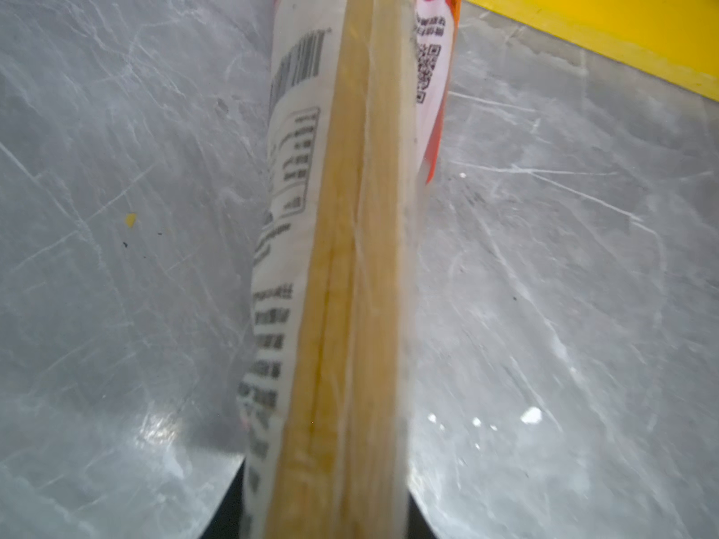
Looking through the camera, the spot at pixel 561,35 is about 21.1 centimeters away.
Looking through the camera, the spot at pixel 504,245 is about 19.1 centimeters away.
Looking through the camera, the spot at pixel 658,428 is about 21.7 centimeters away.
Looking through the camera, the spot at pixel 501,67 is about 19.9 centimeters away.
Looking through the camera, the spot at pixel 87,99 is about 12.6 centimeters away.
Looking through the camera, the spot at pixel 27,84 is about 11.9 centimeters away.
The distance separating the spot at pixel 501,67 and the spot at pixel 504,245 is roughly 10.3 centimeters.
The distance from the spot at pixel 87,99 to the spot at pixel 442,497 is 26.1 centimeters.
